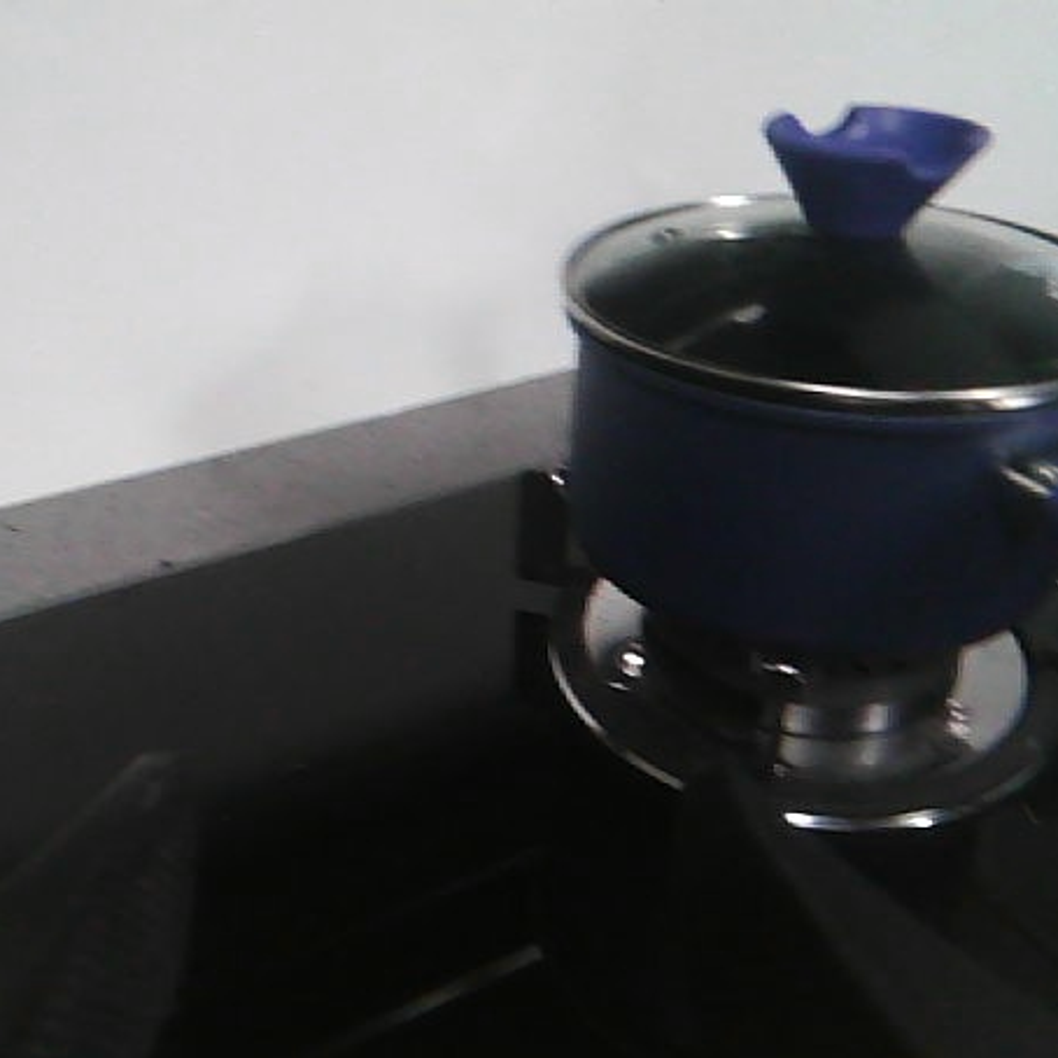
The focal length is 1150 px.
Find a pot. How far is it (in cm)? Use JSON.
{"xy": [851, 390], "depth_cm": 27.5}
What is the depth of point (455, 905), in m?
0.338
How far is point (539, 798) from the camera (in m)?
0.372
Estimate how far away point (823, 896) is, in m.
0.088
